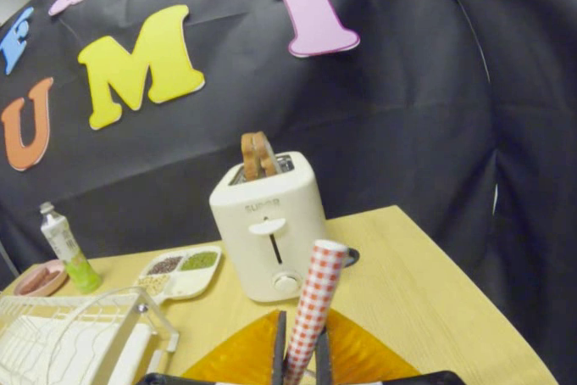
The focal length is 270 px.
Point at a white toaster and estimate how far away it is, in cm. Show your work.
Position in the image: (266, 209)
Endpoints: (224, 242), (324, 215)
Size in the image = √((324 − 224)² + (242 − 215)²) = 104 px
Physical size ≈ 10.8 cm
Distance from the camera = focal length × physical size ÷ size in the image = 270 × 10.8 ÷ 104 = 28.0 cm
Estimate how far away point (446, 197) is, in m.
0.625
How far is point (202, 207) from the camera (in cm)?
60.0
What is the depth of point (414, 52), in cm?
49.4
